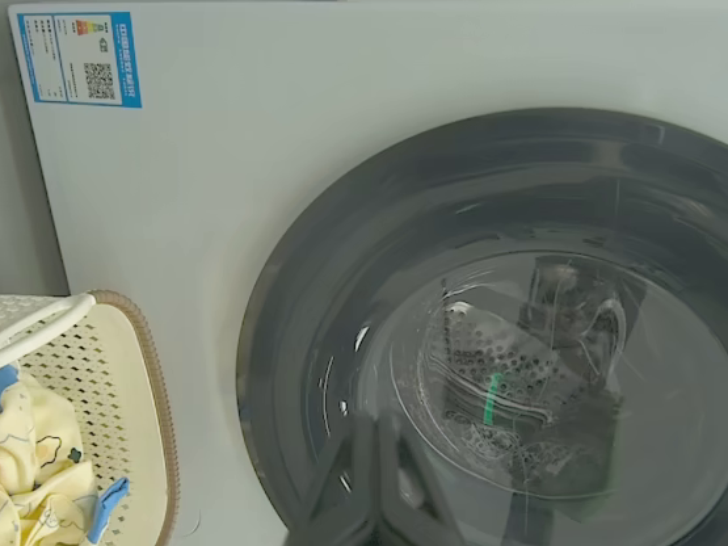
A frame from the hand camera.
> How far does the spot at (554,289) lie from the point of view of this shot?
19.7 inches
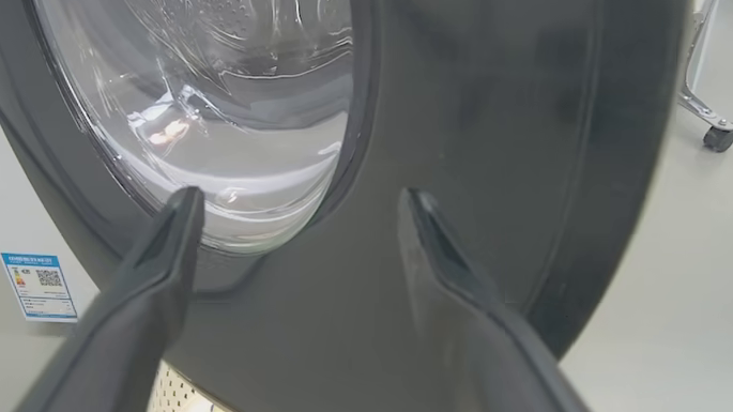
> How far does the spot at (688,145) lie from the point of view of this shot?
45.7 inches
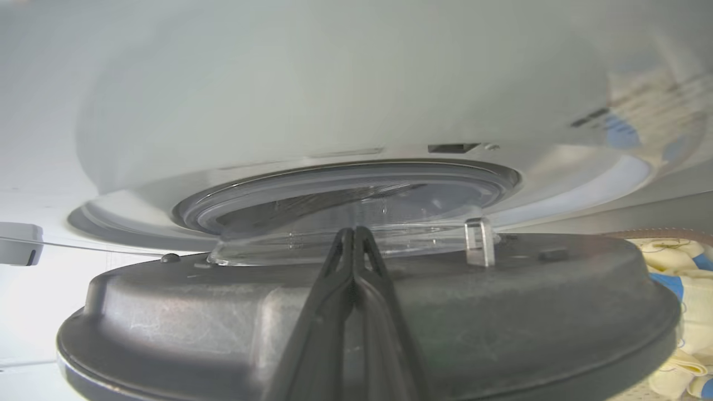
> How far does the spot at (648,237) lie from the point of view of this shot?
12.2 inches
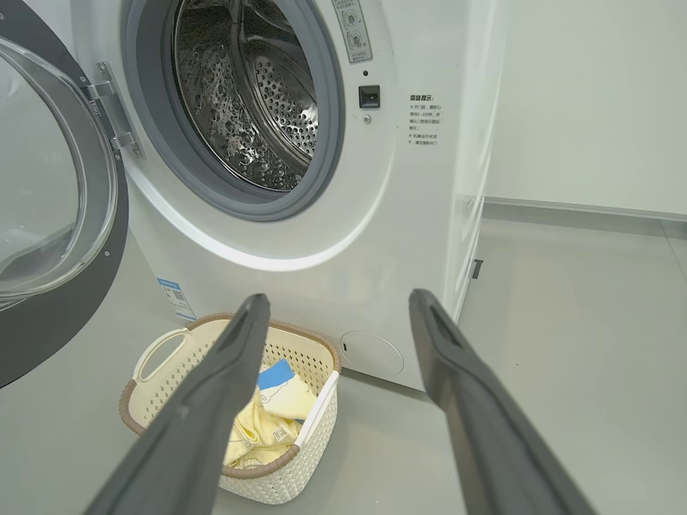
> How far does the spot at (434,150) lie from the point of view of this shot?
13.7 inches
